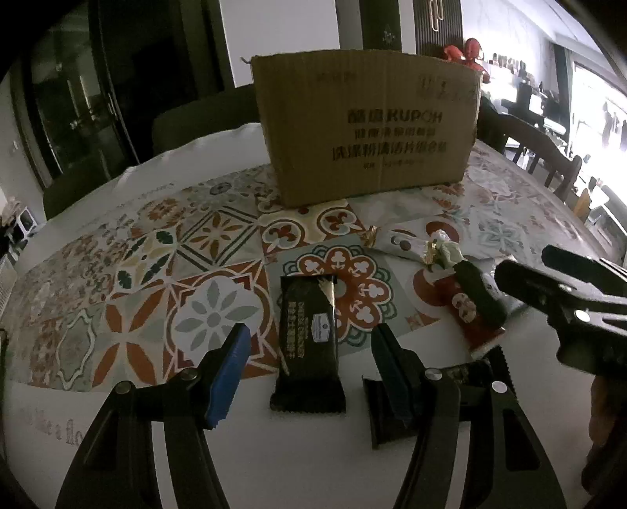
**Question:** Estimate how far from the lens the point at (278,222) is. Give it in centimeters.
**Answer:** 22.3

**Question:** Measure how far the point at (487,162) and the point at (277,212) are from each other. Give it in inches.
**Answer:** 14.1

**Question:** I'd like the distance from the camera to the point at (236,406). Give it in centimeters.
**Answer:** 11.8

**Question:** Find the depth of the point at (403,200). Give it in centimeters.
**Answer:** 23.1

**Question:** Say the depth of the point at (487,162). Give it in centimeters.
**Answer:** 29.7

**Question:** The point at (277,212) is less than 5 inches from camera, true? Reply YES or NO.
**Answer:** NO.

